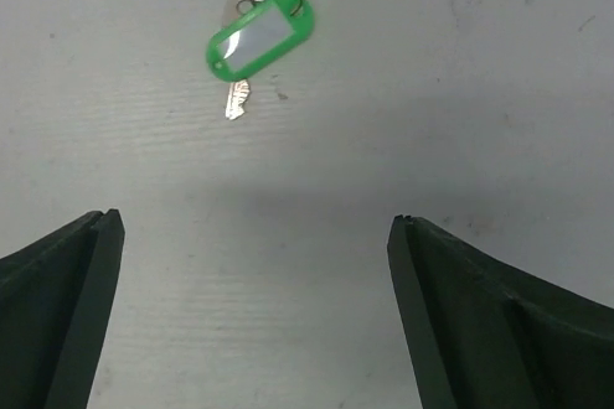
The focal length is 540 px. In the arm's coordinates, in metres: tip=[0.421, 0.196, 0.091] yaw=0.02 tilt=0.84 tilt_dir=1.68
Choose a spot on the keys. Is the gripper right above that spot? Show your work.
Keys: pixel (261, 40)
Where the gripper would land: (274, 193)
Offset right in the picture ≈ -0.005 m
Offset up in the picture ≈ 0.064 m
Picture right, in the arm's axes = (cos(yaw), sin(yaw)) = (cos(0.02), sin(0.02)) = (1.000, 0.020)
Picture up, in the arm's axes = (-sin(yaw), cos(yaw)) = (-0.020, 1.000)
Move = offset right * picture right + offset up * picture up = -0.005 * (1.000, 0.020) + 0.064 * (-0.020, 1.000) = (-0.006, 0.064) m
Goal = tip + move = (0.421, 0.196) + (-0.006, 0.064) = (0.415, 0.260) m
Distance to move = sqrt((-0.006)^2 + 0.064^2) = 0.064 m
Lined up (within 0.02 m)? 0.064 >= 0.02, so no
